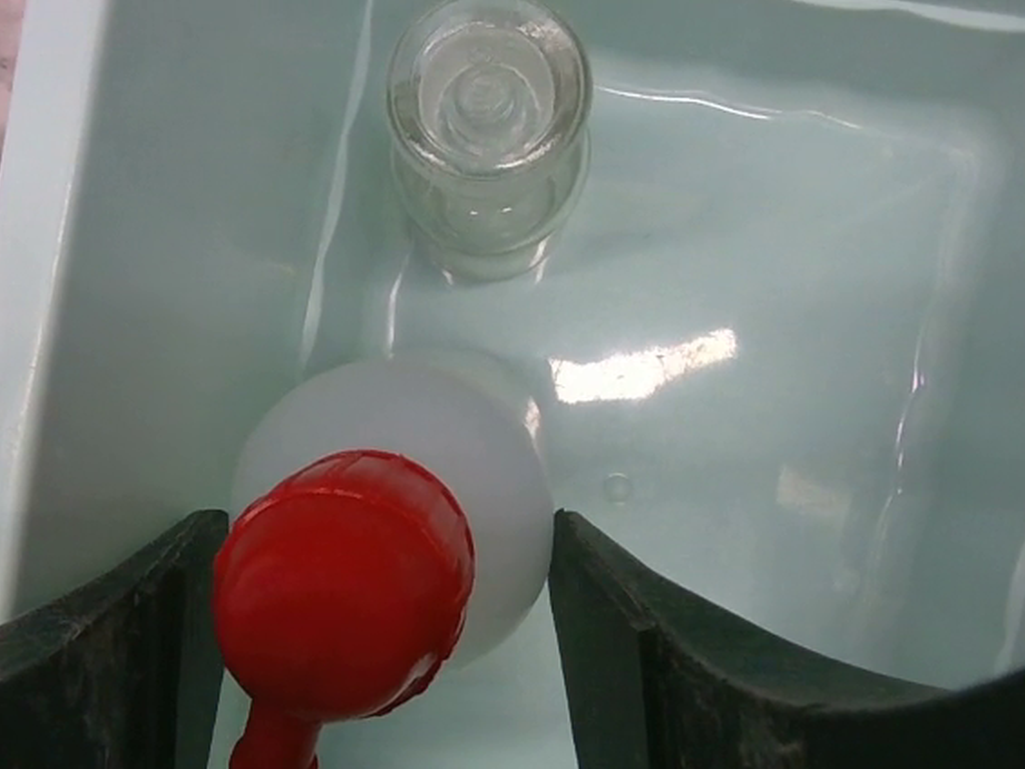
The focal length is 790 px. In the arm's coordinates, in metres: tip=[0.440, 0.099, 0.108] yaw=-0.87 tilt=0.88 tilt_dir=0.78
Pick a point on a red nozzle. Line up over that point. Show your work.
Red nozzle: pixel (347, 552)
Where the gripper would land: (390, 528)
Gap right in the picture ~ 0.003 m
Gap up in the picture ~ 0.004 m
Picture right, in the arm's axes = (cos(yaw), sin(yaw)) = (cos(-0.87), sin(-0.87)) = (0.645, -0.764)
Picture up, in the arm's axes = (-sin(yaw), cos(yaw)) = (0.764, 0.645)
Move = gap right * picture right + gap up * picture up = 0.003 * (0.645, -0.764) + 0.004 * (0.764, 0.645) = (0.005, 0.000) m
Target = tip + move = (0.440, 0.099) + (0.005, 0.000) = (0.445, 0.099) m
Distance to move = sqrt(0.005**2 + 0.000**2) = 0.005 m
Lined up before the move (within 0.02 m)? 0.005 < 0.02, so yes
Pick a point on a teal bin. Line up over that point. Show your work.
Teal bin: pixel (839, 338)
Where the gripper would land: (390, 528)
Gap right in the picture ~ 0.116 m
Gap up in the picture ~ 0.043 m
Picture right, in the arm's axes = (cos(yaw), sin(yaw)) = (cos(-0.87), sin(-0.87)) = (0.645, -0.764)
Picture up, in the arm's axes = (-sin(yaw), cos(yaw)) = (0.764, 0.645)
Move = gap right * picture right + gap up * picture up = 0.116 * (0.645, -0.764) + 0.043 * (0.764, 0.645) = (0.108, -0.061) m
Target = tip + move = (0.440, 0.099) + (0.108, -0.061) = (0.548, 0.038) m
Distance to move = sqrt(0.108**2 + (-0.061)**2) = 0.124 m
Lined up before the move (within 0.02 m)? 0.124 >= 0.02, so no
